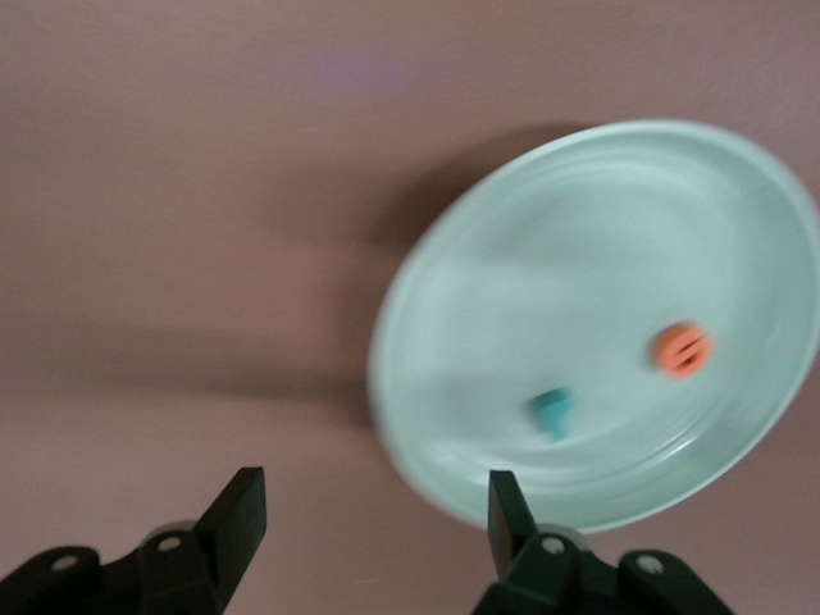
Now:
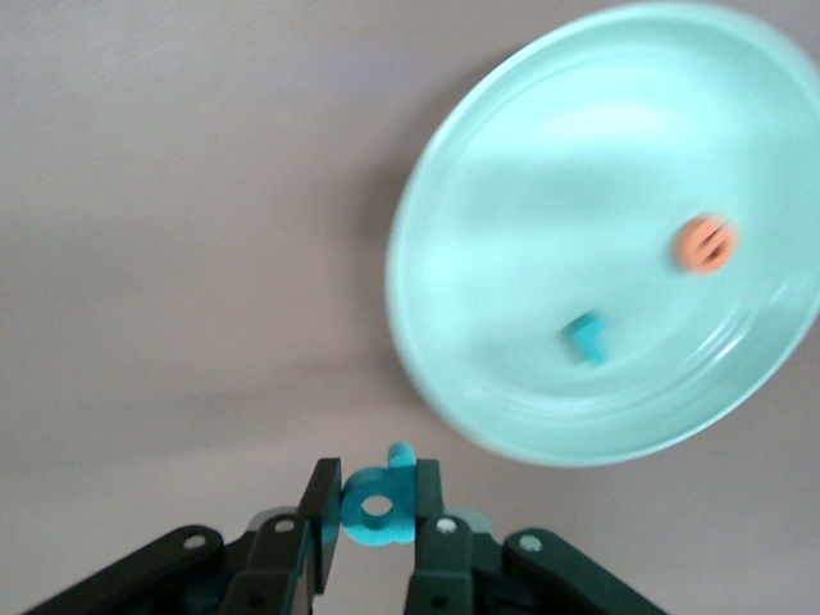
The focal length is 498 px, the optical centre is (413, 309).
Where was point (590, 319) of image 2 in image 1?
[560, 396]
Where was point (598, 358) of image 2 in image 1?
[558, 432]
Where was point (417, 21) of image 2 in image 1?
[472, 68]
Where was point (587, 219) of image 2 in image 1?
[583, 301]
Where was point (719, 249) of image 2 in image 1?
[693, 357]
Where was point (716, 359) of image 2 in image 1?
[664, 456]
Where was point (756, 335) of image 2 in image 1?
[705, 442]
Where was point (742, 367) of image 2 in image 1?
[685, 469]
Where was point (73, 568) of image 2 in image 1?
out of view
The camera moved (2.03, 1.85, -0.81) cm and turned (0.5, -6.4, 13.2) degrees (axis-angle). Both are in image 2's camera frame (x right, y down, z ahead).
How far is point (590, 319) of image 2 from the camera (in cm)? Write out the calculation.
Match in image 1: (560, 396)
Lens distortion: small
Corrected for the turn = (560, 396) rotated by (-0.5, 6.4, -13.2) degrees = (640, 360)
Shift in x = 640 - 590 = 50 px
Pixels from centre = 640 - 413 = 227 px
Depth = (focal length · move right - pixels from centre · move ahead) / shift = (498 · 2.03 - 227 · (-0.81)) / 50 = (1010.94 - (-183.87)) / 50 = 1194.81 / 50 = 23.9 cm
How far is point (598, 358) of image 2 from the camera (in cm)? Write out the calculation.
Match in image 1: (558, 432)
Lens distortion: small
Corrected for the turn = (558, 432) rotated by (-0.5, 6.4, -13.2) degrees = (647, 397)
Shift in x = 647 - 598 = 49 px
Pixels from centre = 647 - 413 = 234 px
Depth = (focal length · move right - pixels from centre · move ahead) / shift = (498 · 2.03 - 234 · (-0.81)) / 49 = (1010.94 - (-189.54)) / 49 = 1200.48 / 49 = 24.5 cm
